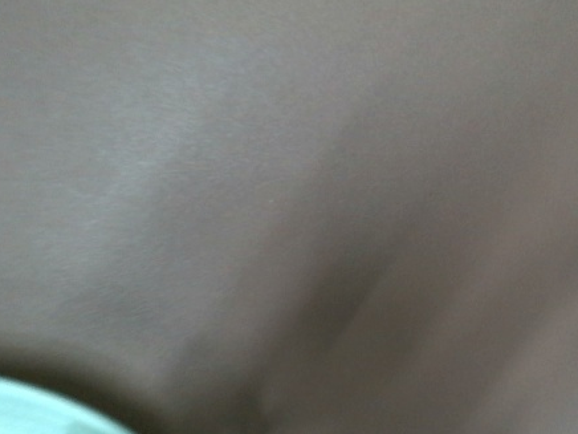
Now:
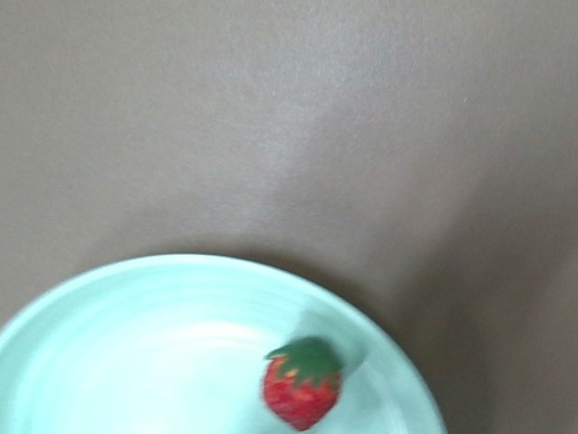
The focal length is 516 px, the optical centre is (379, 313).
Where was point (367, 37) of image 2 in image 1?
[162, 129]
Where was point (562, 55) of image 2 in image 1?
[371, 170]
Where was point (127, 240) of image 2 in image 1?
out of view
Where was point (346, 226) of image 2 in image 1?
[130, 329]
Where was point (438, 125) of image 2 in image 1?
[239, 228]
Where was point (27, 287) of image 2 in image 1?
out of view
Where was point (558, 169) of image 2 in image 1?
[366, 281]
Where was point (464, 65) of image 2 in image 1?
[269, 170]
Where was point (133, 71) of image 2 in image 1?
out of view
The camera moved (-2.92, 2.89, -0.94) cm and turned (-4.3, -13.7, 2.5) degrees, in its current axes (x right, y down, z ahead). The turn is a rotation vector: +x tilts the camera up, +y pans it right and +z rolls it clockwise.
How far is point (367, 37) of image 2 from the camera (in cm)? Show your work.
Same point in image 1: (162, 129)
Lens distortion: small
Corrected for the turn = (162, 129) rotated by (4.3, 13.7, -2.5) degrees = (284, 105)
Shift in x = 284 - 367 = -83 px
Pixels from centre = 284 - 379 = -95 px
Depth = (focal length × move right - pixels from centre × move ahead) / shift = (516 × (-2.92) - (-95) × (-0.94)) / (-83) = (-1506.72 - 89.3) / (-83) = -1596.02 / (-83) = 19.2 cm
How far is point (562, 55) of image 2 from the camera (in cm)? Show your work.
Same point in image 1: (371, 170)
Lens distortion: small
Corrected for the turn = (371, 170) rotated by (4.3, 13.7, -2.5) degrees = (490, 121)
Shift in x = 490 - 562 = -72 px
Pixels from centre = 490 - 379 = 111 px
Depth = (focal length × move right - pixels from centre × move ahead) / shift = (516 × (-2.92) - 111 × (-0.94)) / (-72) = (-1506.72 - (-104.34)) / (-72) = -1402.38 / (-72) = 19.5 cm
